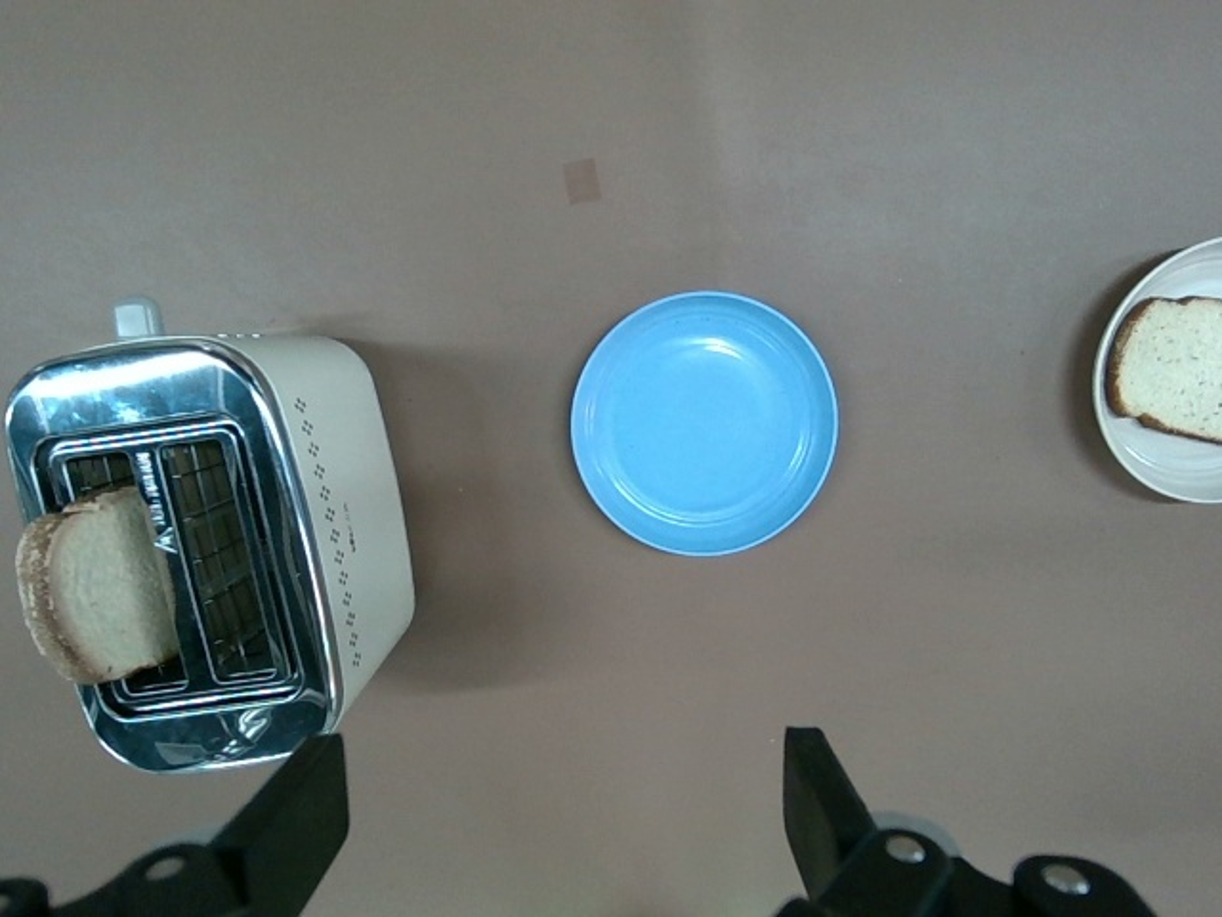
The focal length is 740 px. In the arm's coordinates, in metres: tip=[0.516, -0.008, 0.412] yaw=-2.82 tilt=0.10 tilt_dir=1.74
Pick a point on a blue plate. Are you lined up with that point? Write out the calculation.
Blue plate: pixel (707, 421)
Spot straight below the gripper: (612, 445)
Gap right in the image ≈ 0.073 m
Gap up in the image ≈ 0.017 m
Image right, in the arm's axes = (cos(yaw), sin(yaw)) = (cos(-2.82), sin(-2.82)) = (-0.949, -0.316)
Image up, in the arm's axes = (-sin(yaw), cos(yaw)) = (0.316, -0.949)
Move = gap right · image right + gap up · image up = 0.073 · (-0.949, -0.316) + 0.017 · (0.316, -0.949) = (-0.064, -0.039) m
Target = tip + move = (0.516, -0.008) + (-0.064, -0.039) = (0.452, -0.047) m
Length of the move = √((-0.064)² + (-0.039)²) = 0.075 m
Lined up (within 0.02 m)? 0.075 ≥ 0.02, so no
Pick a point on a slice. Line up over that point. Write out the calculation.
Slice: pixel (96, 587)
Spot straight below the gripper: (612, 445)
Gap right in the image ≈ -0.269 m
Gap up in the image ≈ -0.038 m
Image right, in the arm's axes = (cos(yaw), sin(yaw)) = (cos(-2.82), sin(-2.82)) = (-0.949, -0.316)
Image up, in the arm's axes = (-sin(yaw), cos(yaw)) = (0.316, -0.949)
Move = gap right · image right + gap up · image up = -0.269 · (-0.949, -0.316) + (-0.038) · (0.316, -0.949) = (0.243, 0.121) m
Target = tip + move = (0.516, -0.008) + (0.243, 0.121) = (0.759, 0.113) m
Length of the move = √(0.243² + 0.121²) = 0.271 m
Lined up to begin with (within 0.02 m)? 0.271 ≥ 0.02, so no
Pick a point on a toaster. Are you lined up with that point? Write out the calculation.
Toaster: pixel (249, 438)
Spot straight below the gripper: (612, 445)
Gap right in the image ≈ -0.190 m
Gap up in the image ≈ 0.036 m
Image right, in the arm's axes = (cos(yaw), sin(yaw)) = (cos(-2.82), sin(-2.82)) = (-0.949, -0.316)
Image up, in the arm's axes = (-sin(yaw), cos(yaw)) = (0.316, -0.949)
Move = gap right · image right + gap up · image up = -0.190 · (-0.949, -0.316) + 0.036 · (0.316, -0.949) = (0.192, 0.026) m
Target = tip + move = (0.516, -0.008) + (0.192, 0.026) = (0.708, 0.018) m
Length of the move = √(0.192² + 0.026²) = 0.194 m
Lined up (within 0.02 m)? 0.194 ≥ 0.02, so no
